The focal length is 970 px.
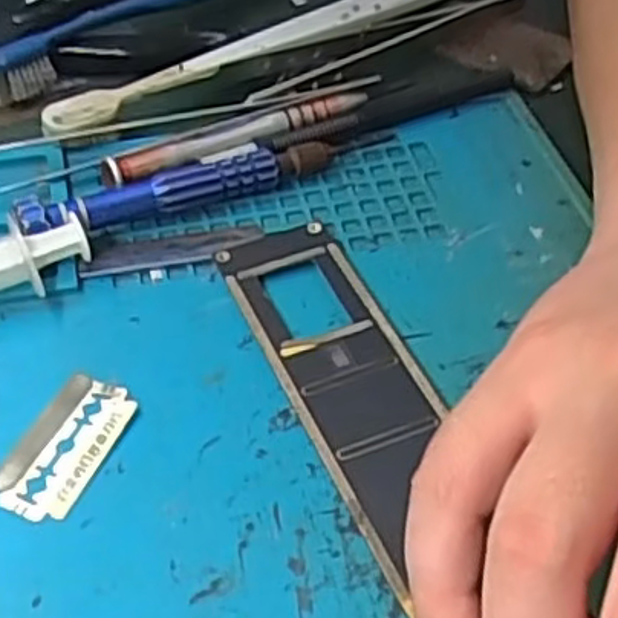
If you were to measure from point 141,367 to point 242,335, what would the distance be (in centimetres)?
2.9

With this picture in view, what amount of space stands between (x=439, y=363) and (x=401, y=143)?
95 mm

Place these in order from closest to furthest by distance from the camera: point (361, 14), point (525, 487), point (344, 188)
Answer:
1. point (525, 487)
2. point (344, 188)
3. point (361, 14)

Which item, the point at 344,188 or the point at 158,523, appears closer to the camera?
the point at 158,523

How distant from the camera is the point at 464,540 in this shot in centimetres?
19.4

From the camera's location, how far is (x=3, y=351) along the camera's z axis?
0.865 feet

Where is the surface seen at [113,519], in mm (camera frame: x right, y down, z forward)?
(-47, 50, 227)

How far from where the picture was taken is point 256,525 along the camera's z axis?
228mm

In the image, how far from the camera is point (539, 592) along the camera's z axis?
6.63 inches

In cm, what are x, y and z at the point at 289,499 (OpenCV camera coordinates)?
(-0.5, 4.6, 23.3)

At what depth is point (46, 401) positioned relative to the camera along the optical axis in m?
0.250

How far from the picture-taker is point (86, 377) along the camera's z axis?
25.5 cm

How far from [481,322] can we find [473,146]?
0.082 m

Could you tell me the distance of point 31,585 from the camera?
21.5 centimetres

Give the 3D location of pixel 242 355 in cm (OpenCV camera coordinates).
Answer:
(-1.8, 1.3, 26.3)

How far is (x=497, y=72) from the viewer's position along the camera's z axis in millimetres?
351

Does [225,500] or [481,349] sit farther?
[481,349]

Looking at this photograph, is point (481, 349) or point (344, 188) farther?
point (344, 188)

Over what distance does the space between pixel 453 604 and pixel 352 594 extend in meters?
0.031

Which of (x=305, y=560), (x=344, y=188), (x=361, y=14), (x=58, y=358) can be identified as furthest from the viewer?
(x=361, y=14)

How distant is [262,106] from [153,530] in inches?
6.03

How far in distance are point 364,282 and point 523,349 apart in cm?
8.1

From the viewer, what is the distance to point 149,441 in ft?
0.794
